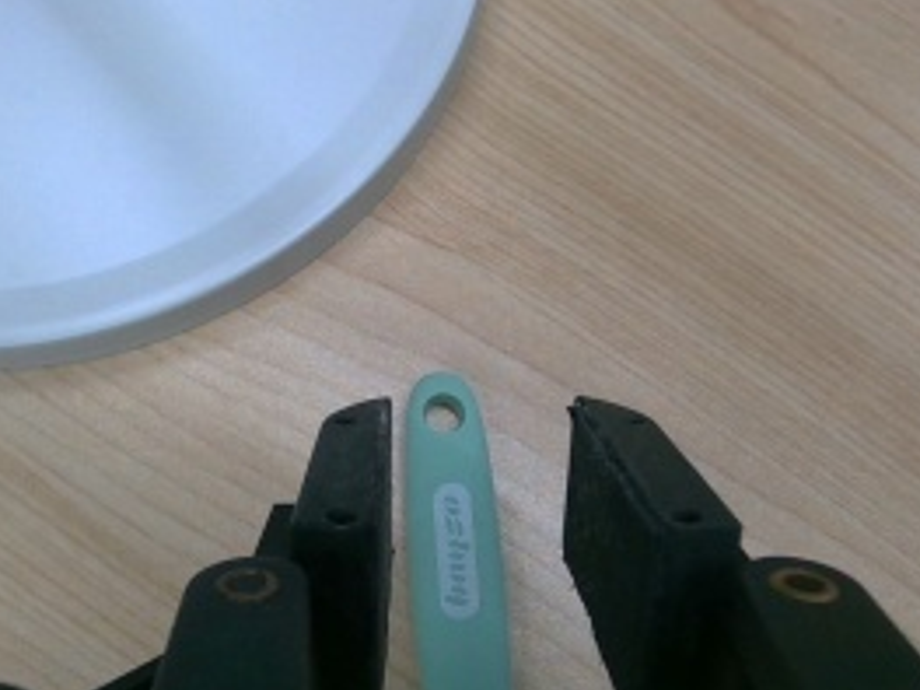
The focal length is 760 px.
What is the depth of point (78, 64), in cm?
15.8
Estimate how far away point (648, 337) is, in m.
0.159
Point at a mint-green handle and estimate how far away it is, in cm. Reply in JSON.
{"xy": [460, 590], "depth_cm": 13.9}
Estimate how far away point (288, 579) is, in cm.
6.9
